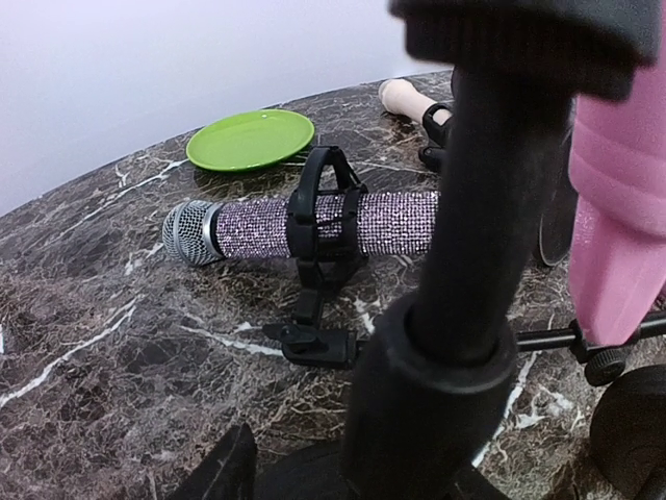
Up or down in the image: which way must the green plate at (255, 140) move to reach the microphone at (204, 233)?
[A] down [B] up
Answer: A
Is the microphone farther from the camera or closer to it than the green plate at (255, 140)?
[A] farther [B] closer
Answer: B
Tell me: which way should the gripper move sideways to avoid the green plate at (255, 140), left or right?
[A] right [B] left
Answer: A
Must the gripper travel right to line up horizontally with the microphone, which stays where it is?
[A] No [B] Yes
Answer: A
